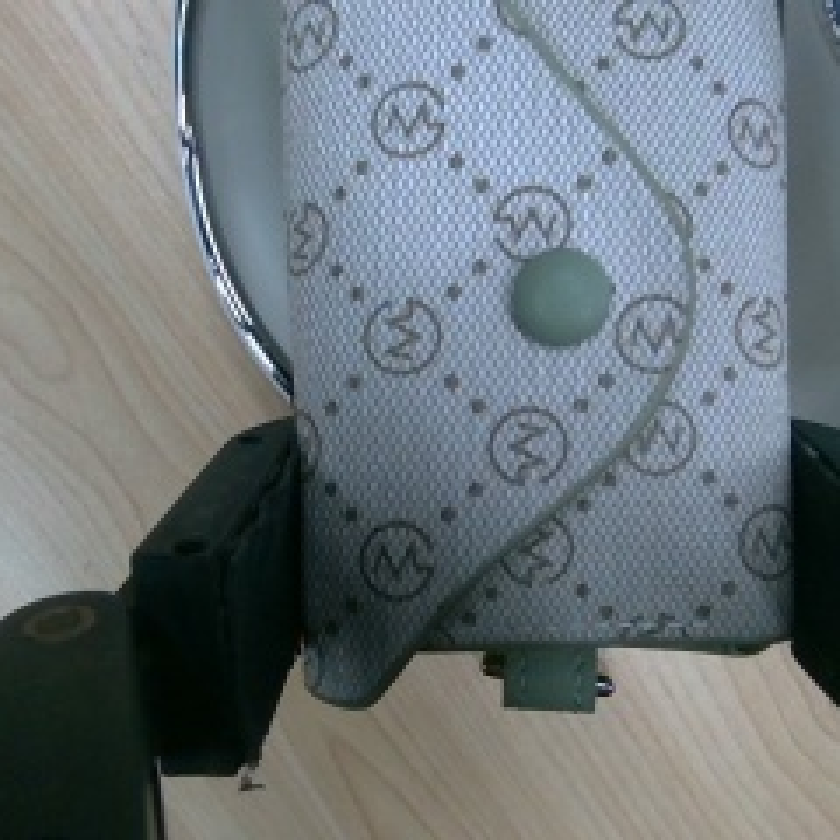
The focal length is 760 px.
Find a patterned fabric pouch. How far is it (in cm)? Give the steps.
Position in the image: (530, 316)
Endpoints: (294, 354), (784, 346)
Apparent size = √((784 − 294)² + (354 − 346)²) = 490 px
Physical size ≈ 5.5 cm
Depth = focal length × physical size / apparent size = 760 × 5.5 / 490 = 8.5 cm
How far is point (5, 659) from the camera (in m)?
0.060
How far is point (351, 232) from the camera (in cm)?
8.2
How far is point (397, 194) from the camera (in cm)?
8.1
